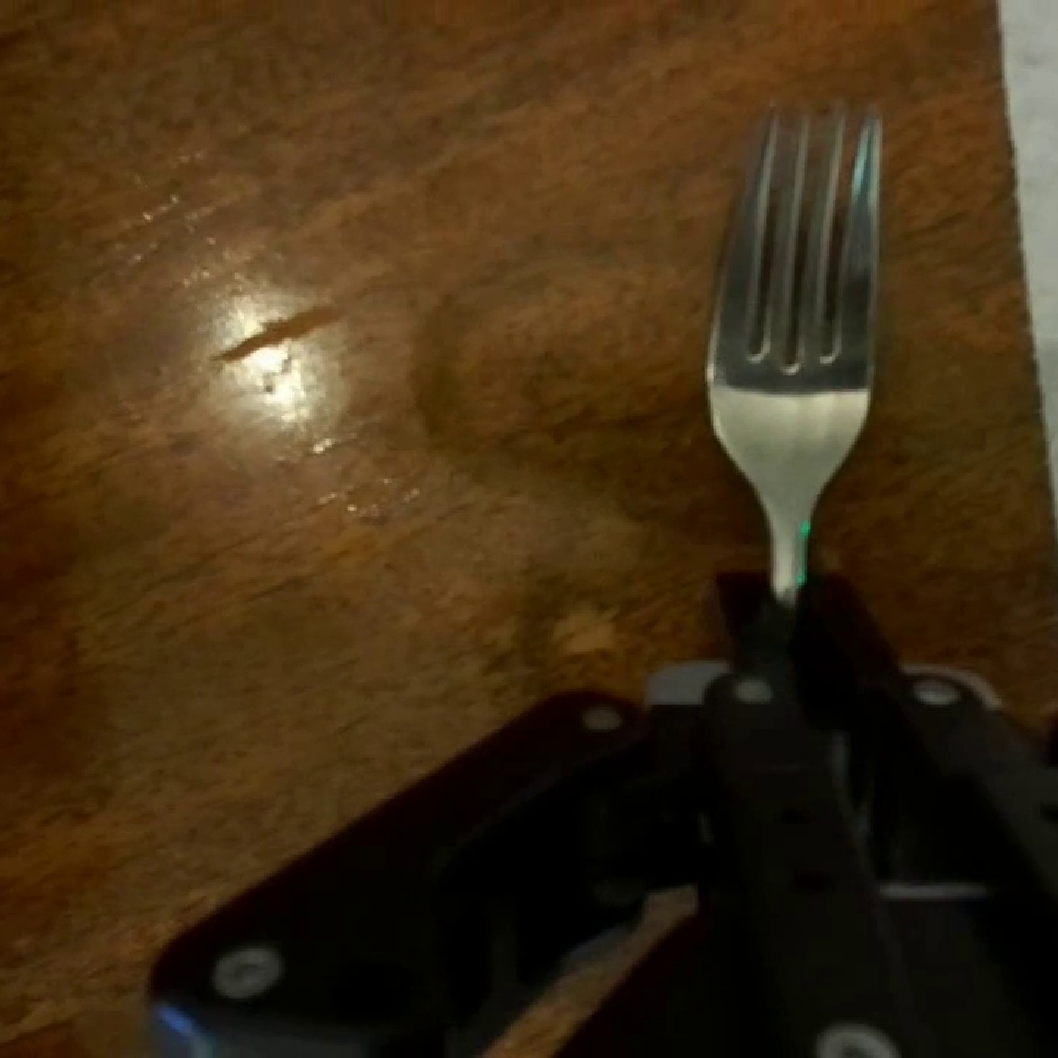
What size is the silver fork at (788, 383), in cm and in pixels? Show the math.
True size ≈ 7.0 cm
Opposite edges: (771, 581), (813, 120)
Size in the image = sqrt((813 - 771)^2 + (581 - 120)^2) = 463 px
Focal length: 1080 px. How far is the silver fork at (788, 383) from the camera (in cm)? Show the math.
Depth = focal length * true size / size in the image = 1080 * 7.0 / 463 = 16.3 cm
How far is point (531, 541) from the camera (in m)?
0.177
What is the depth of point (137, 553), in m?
0.179
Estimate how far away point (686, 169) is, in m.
0.170
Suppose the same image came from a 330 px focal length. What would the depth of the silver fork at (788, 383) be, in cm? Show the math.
Depth = focal length * true size / size in the image = 330 * 7.0 / 463 = 5.0 cm
